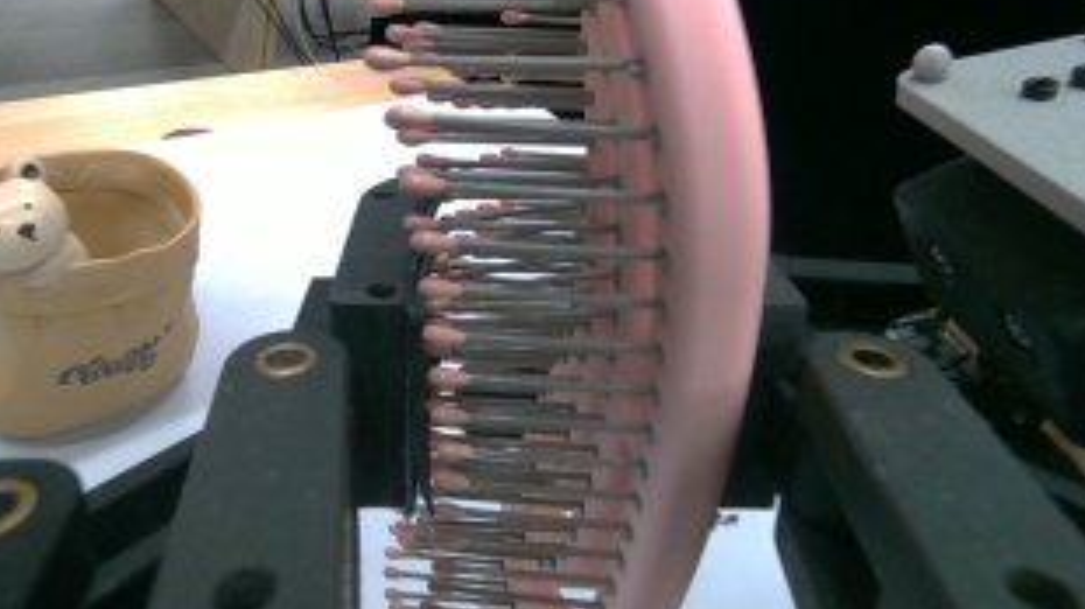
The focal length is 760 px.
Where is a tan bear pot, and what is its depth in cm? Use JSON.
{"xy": [68, 344], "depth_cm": 24.5}
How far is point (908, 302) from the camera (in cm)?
16.0
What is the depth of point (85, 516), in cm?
6.2
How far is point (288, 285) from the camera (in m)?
0.362
